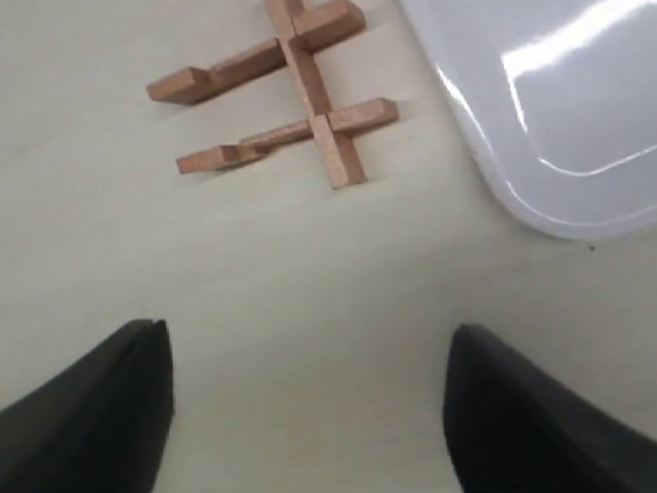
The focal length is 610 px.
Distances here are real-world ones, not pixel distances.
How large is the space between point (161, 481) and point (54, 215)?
120 mm

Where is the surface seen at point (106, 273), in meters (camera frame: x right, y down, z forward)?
(-0.092, 0.011, 0.250)

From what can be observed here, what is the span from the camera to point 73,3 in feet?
0.77

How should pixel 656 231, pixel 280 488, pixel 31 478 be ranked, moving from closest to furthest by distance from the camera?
pixel 31 478 → pixel 656 231 → pixel 280 488

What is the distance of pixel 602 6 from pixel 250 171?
12.5 cm

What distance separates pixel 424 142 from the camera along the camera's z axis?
0.20 m

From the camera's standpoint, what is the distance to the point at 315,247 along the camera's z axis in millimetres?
221

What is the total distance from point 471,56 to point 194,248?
12.3cm

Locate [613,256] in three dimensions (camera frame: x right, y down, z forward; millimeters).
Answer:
(88, 3, 193)

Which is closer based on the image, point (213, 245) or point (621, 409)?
point (621, 409)

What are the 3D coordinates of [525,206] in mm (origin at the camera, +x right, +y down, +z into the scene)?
(61, -12, 191)

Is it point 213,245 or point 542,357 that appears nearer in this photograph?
point 542,357

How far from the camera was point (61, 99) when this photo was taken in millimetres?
243

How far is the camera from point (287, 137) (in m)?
0.21

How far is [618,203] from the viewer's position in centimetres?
18.6

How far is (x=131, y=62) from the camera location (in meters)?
0.23

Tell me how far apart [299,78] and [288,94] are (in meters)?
0.02

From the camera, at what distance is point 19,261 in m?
0.26

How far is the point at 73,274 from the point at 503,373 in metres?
0.21

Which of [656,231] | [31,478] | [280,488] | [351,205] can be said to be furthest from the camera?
[280,488]

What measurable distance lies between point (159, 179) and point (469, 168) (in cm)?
11.8

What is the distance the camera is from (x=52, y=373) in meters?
0.27

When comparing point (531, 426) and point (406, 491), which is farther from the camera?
point (406, 491)
